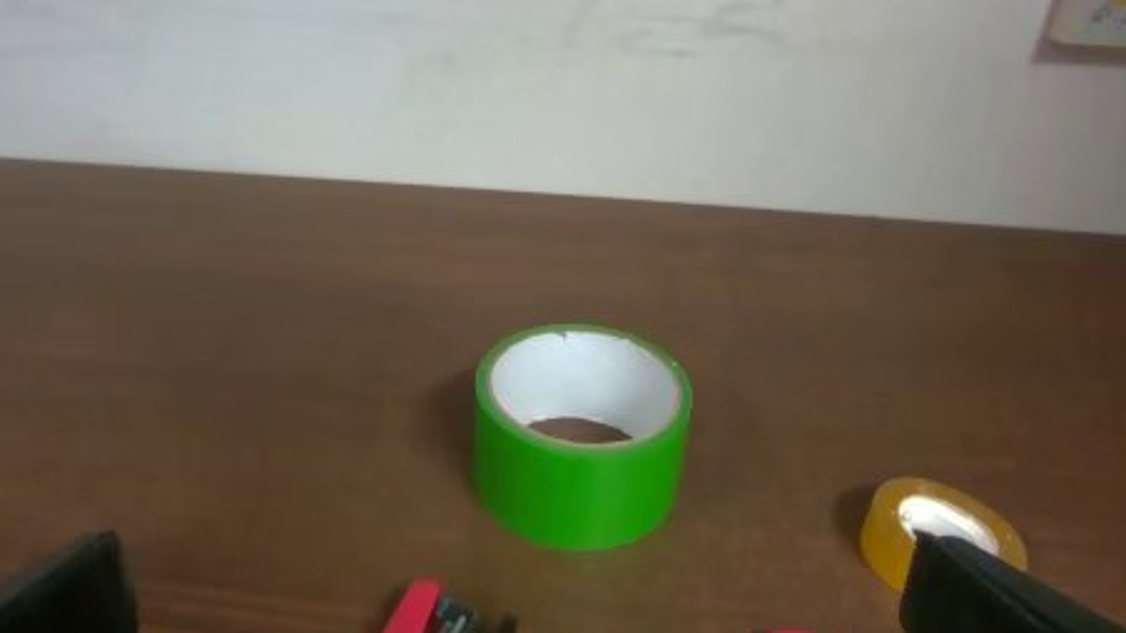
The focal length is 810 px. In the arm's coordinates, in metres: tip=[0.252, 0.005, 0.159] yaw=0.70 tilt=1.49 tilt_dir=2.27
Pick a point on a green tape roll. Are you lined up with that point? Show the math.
Green tape roll: at (579, 494)
Where the gripper would land if it went straight down: below the picture
Gap right in the picture ≈ 0.026 m
Gap up in the picture ≈ 0.160 m
Picture right, in the arm's axes = (cos(yaw), sin(yaw)) = (cos(0.70), sin(0.70)) = (0.765, 0.644)
Picture up, in the arm's axes = (-sin(yaw), cos(yaw)) = (-0.644, 0.765)
Move = gap right · picture right + gap up · picture up = 0.026 · (0.765, 0.644) + 0.160 · (-0.644, 0.765) = (-0.083, 0.139) m
New position = tip + move = (0.252, 0.005) + (-0.083, 0.139) = (0.169, 0.144) m
Distance to move = √((-0.083)² + 0.139²) = 0.162 m
Lined up (within 0.02 m)? 0.162 ≥ 0.02, so no
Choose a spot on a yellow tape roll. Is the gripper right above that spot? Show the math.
Yellow tape roll: at (917, 504)
Where the gripper would land if it went straight down: below the picture
Gap right in the picture ≈ 0.166 m
Gap up in the picture ≈ 0.175 m
Picture right, in the arm's axes = (cos(yaw), sin(yaw)) = (cos(0.70), sin(0.70)) = (0.765, 0.644)
Picture up, in the arm's axes = (-sin(yaw), cos(yaw)) = (-0.644, 0.765)
Move = gap right · picture right + gap up · picture up = 0.166 · (0.765, 0.644) + 0.175 · (-0.644, 0.765) = (0.014, 0.241) m
New position = tip + move = (0.252, 0.005) + (0.014, 0.241) = (0.266, 0.246) m
Distance to move = √(0.014² + 0.241²) = 0.241 m
Lined up (within 0.02 m)? 0.241 ≥ 0.02, so no
